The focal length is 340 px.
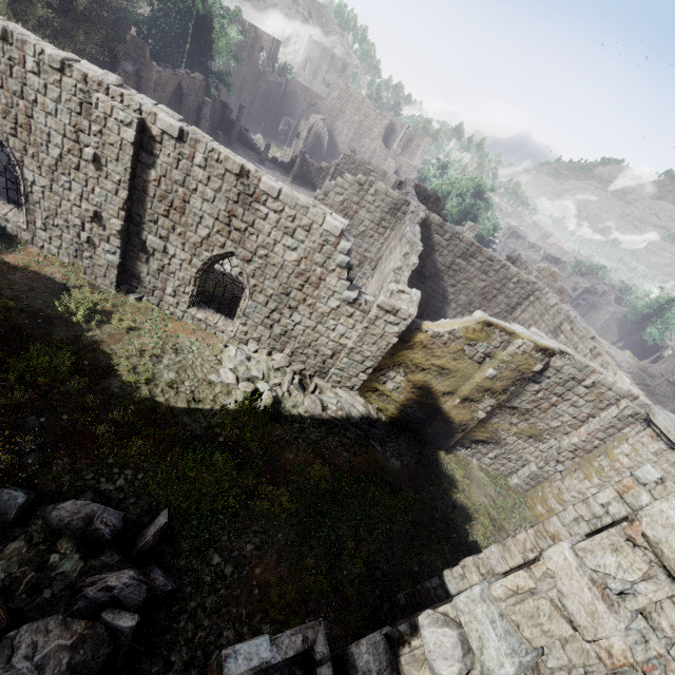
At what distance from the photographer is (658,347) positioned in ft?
234

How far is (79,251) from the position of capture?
1249 cm

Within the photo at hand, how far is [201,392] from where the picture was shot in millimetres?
11148

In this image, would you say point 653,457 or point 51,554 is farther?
point 653,457

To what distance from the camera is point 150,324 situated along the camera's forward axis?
12453 mm

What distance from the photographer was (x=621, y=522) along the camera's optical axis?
361 cm

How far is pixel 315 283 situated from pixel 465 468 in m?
10.0

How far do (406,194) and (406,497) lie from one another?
18676 millimetres

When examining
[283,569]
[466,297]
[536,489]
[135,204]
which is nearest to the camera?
[283,569]

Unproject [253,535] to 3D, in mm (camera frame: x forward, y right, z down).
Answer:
(8500, -2112, 4980)

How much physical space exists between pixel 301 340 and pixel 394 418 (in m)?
5.27

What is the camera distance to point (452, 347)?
12.1 meters

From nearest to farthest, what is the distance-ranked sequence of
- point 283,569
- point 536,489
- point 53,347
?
point 283,569
point 53,347
point 536,489

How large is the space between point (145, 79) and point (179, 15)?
35.5 feet

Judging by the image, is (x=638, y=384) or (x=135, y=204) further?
(x=638, y=384)

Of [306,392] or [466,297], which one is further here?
[466,297]

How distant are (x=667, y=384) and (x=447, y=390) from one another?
5795 centimetres

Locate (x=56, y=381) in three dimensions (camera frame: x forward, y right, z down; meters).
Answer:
(9.20, -7.66, 1.19)

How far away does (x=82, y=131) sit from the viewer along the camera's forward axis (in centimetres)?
1015

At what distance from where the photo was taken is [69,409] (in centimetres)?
878

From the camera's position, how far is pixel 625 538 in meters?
3.37

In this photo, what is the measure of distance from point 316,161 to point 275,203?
52.2 meters

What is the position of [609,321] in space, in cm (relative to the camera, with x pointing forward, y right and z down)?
(7150, 5754, -346)
